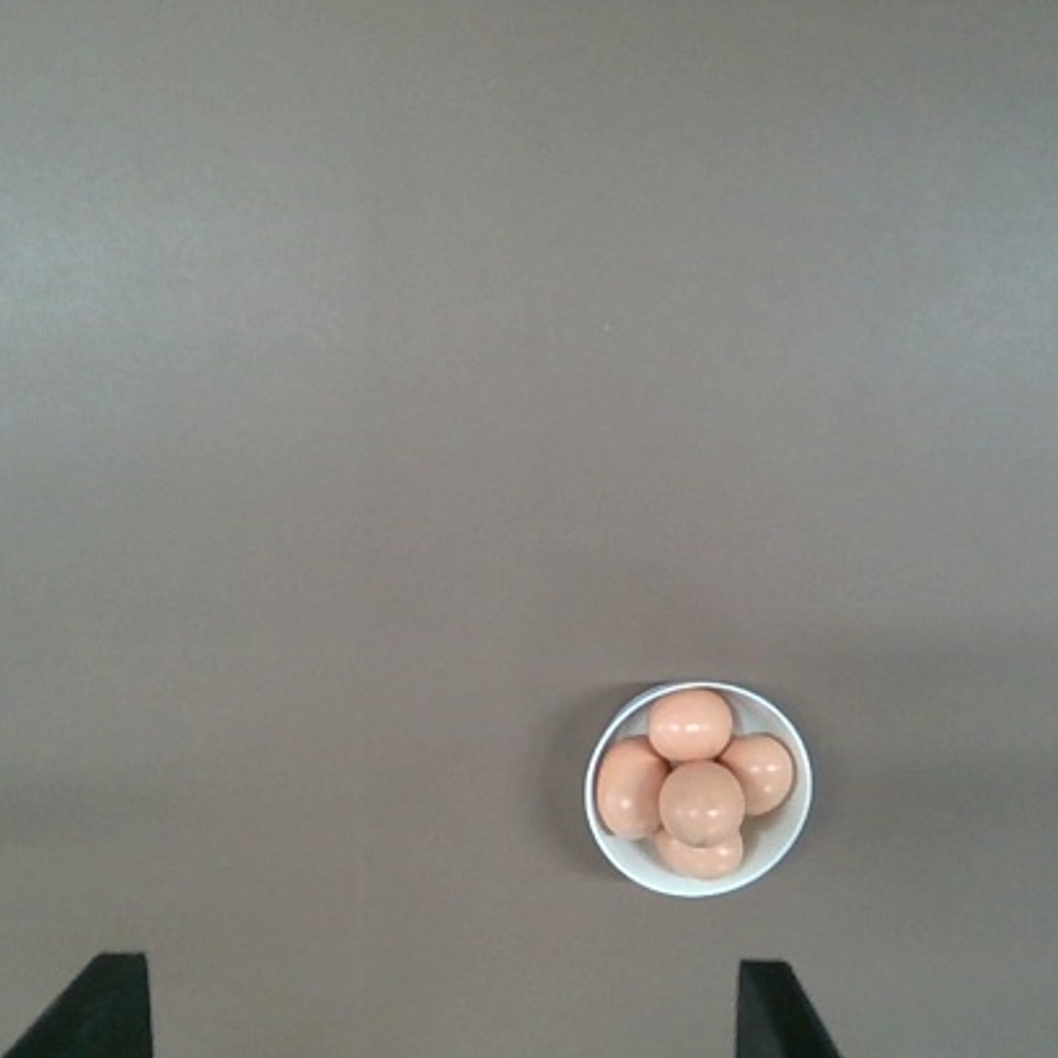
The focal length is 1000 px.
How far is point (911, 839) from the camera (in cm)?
58.1
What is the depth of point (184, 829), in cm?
57.0
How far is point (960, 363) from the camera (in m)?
0.530
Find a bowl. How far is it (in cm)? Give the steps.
Pixel: (766, 834)
Endpoints: (585, 788), (810, 788)
Size in pixels = 810 - 585 = 225 px
True size: about 12.0 cm
Distance = focal length * true size / size in pixels = 1000 * 12.0 / 225 = 53.3 cm
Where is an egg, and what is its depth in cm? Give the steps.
Pixel: (686, 717)
Endpoints: (650, 725), (730, 725)
Size in pixels = 730 - 650 = 80 px
True size: about 4.3 cm
Distance = focal length * true size / size in pixels = 1000 * 4.3 / 80 = 53.8 cm
